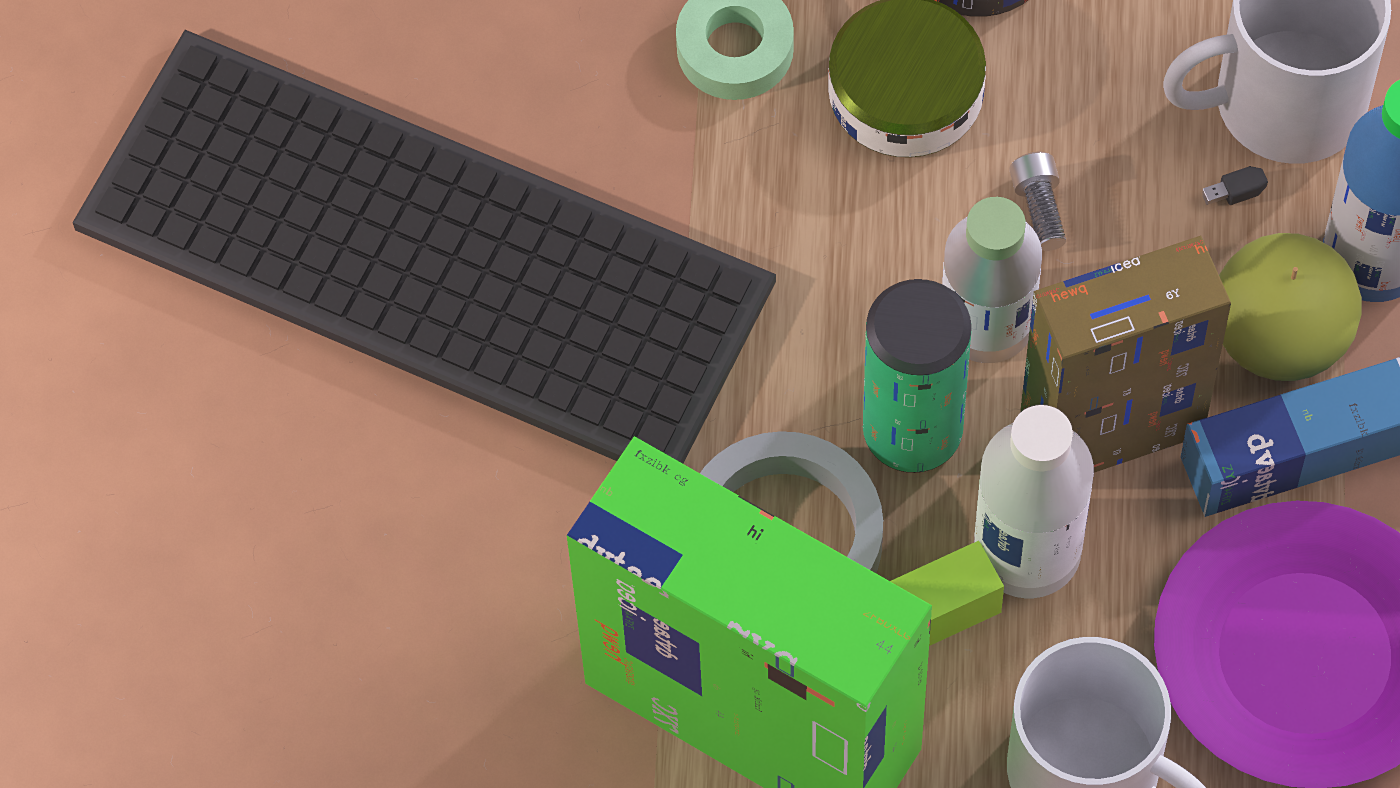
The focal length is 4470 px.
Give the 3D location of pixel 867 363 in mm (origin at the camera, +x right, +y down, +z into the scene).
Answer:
(85, -15, 2271)

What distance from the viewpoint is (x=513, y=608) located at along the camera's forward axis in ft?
7.646

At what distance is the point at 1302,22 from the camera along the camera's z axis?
2.444 m

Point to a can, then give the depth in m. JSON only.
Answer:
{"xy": [906, 77], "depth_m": 2.413}

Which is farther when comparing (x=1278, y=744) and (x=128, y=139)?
(x=128, y=139)

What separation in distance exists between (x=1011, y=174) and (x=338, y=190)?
0.363m

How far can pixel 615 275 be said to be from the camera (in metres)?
2.388

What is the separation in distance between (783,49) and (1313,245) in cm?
31.4

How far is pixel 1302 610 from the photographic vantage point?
2.316 metres

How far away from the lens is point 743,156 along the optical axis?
243.4cm

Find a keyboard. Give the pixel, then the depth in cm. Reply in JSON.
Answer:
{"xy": [425, 253], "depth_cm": 239.6}

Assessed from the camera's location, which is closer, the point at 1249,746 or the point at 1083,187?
the point at 1249,746

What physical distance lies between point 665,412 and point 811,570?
261 mm

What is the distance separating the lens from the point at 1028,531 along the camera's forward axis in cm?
224.3

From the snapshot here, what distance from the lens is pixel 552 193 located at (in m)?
2.412

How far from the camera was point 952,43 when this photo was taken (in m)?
2.420

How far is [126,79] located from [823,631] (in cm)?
59.2

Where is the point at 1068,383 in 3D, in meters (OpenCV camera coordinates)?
(0.184, -0.005, 2.230)
